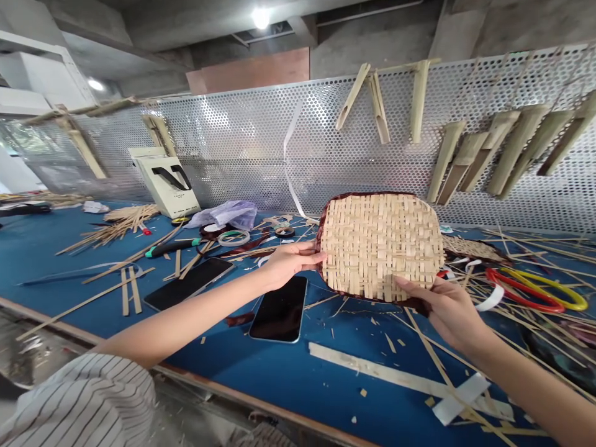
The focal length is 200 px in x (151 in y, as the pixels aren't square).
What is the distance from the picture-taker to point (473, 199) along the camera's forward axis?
1.828 feet

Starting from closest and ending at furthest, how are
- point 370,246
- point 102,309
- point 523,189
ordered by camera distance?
point 370,246
point 102,309
point 523,189

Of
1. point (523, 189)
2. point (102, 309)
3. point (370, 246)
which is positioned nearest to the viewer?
point (370, 246)

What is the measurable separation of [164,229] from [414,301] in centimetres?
76.3

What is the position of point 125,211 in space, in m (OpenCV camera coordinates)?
(-0.745, -0.067, 0.831)

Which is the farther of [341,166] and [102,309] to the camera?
[341,166]

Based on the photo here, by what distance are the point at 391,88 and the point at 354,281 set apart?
1.886ft

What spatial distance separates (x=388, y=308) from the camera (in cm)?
33.1

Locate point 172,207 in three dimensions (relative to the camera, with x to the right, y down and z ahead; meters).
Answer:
(-0.478, -0.082, 0.733)

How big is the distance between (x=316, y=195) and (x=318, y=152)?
0.179 metres

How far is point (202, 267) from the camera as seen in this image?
443 mm

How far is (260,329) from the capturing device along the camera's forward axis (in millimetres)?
342

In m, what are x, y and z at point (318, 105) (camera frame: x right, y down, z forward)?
(0.055, -0.422, 0.525)

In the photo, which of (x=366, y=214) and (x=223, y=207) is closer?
(x=366, y=214)

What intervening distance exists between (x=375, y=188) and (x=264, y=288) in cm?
51.8

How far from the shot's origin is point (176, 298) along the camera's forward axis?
365 millimetres

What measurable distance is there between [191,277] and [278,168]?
509 millimetres

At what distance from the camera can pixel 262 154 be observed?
0.648m

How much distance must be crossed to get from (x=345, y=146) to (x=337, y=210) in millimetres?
377

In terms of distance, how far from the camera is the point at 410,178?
0.568m

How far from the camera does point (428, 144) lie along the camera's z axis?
51.7 centimetres

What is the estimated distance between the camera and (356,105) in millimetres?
506
